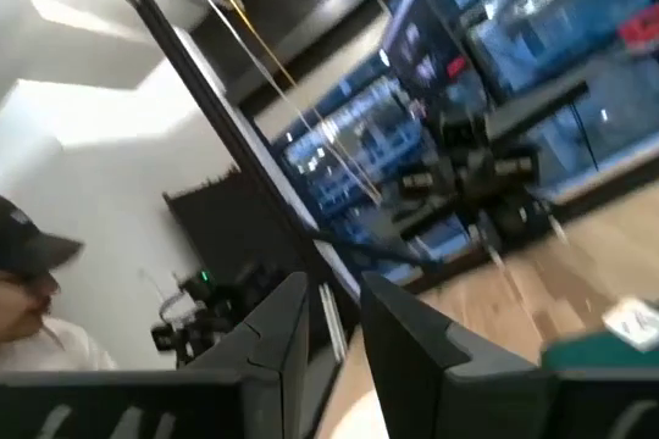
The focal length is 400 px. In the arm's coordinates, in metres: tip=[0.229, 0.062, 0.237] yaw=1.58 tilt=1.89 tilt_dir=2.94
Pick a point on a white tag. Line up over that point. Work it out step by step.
White tag: pixel (641, 324)
Going straight down, the gripper lands: below the image
Offset right in the image ≈ 0.221 m
Offset up in the image ≈ 0.258 m
Image right, in the arm's axes = (cos(yaw), sin(yaw)) = (cos(1.58), sin(1.58)) = (-0.009, 1.000)
Image up, in the arm's axes = (-sin(yaw), cos(yaw)) = (-1.000, -0.009)
Move = offset right · image right + offset up · image up = 0.221 · (-0.009, 1.000) + 0.258 · (-1.000, -0.009) = (-0.260, 0.219) m
Goal = tip + move = (0.229, 0.062) + (-0.260, 0.219) = (-0.031, 0.281) m
Distance to move = √((-0.260)² + 0.219²) = 0.340 m
Lined up before moving (within 0.02 m)? 0.340 ≥ 0.02, so no
